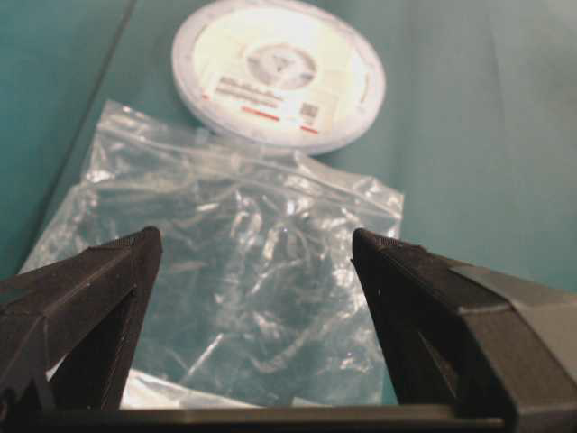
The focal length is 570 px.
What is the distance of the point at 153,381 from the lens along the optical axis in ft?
1.011

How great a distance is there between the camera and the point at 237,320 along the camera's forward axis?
335 millimetres

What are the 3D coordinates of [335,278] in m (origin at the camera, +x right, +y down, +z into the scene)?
(0.037, 0.041, 0.363)

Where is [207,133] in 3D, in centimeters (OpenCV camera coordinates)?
(-4.9, -5.6, 40.4)

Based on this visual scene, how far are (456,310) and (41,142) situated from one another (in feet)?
1.151

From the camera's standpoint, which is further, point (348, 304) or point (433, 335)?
point (348, 304)

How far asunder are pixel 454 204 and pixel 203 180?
0.594ft

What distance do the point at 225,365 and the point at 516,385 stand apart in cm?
26.2

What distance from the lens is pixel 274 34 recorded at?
0.464 metres

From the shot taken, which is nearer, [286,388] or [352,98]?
[286,388]

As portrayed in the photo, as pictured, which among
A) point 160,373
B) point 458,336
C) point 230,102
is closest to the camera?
point 458,336

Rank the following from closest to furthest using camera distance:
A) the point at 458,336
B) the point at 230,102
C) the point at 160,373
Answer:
the point at 458,336
the point at 160,373
the point at 230,102

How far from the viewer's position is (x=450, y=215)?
16.08 inches

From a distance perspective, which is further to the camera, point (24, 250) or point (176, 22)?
point (176, 22)

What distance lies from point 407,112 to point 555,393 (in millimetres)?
408

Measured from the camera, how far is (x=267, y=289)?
1.148ft

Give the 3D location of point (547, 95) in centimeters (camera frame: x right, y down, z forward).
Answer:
(23.7, -10.4, 50.2)

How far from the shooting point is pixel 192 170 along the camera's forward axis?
384 mm

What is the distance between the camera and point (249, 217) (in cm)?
37.3

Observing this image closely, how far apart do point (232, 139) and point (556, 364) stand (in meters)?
0.344

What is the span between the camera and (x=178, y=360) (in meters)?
0.317

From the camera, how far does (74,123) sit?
1.294 ft

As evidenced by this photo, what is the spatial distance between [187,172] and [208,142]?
1.20 inches
